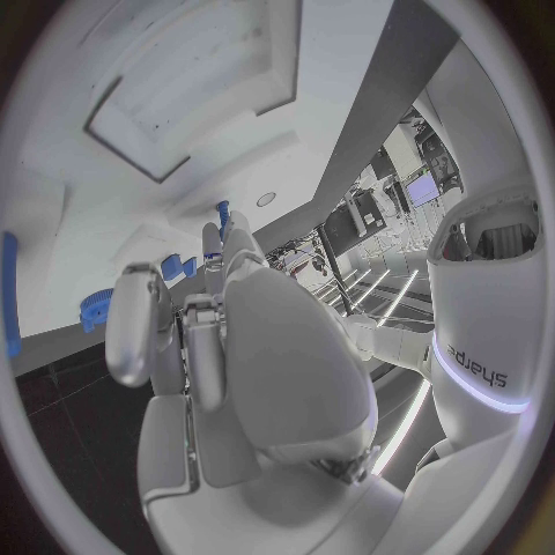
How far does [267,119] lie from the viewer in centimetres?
7.2

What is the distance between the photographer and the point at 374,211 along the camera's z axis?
116.7 cm

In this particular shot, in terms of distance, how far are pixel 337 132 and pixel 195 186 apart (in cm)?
12.5

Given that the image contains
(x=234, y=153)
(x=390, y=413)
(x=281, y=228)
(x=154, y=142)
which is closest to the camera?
(x=154, y=142)

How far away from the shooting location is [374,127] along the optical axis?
0.124 m

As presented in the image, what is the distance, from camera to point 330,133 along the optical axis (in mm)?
108

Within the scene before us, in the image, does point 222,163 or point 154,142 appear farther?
point 222,163

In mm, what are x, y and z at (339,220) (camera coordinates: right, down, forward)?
(581, -399, 1248)

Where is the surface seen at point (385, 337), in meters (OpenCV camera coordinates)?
(0.349, 0.147, 0.394)

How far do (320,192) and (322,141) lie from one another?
0.489 feet

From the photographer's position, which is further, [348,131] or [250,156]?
[348,131]

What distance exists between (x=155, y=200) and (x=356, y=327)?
0.521m

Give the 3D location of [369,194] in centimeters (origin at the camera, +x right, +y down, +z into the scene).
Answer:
(87.2, -59.7, 116.8)

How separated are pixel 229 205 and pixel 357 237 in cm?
133.5

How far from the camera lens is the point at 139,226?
0.285ft

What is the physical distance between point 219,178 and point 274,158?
45 millimetres

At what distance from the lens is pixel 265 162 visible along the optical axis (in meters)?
0.107

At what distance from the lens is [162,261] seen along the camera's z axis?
0.151 m

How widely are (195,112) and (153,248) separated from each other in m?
0.120

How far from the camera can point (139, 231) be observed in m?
0.092

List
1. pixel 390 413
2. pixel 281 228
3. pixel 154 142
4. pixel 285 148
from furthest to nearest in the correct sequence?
1. pixel 390 413
2. pixel 281 228
3. pixel 285 148
4. pixel 154 142

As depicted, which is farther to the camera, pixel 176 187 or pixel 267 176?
pixel 267 176

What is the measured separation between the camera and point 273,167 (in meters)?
0.118
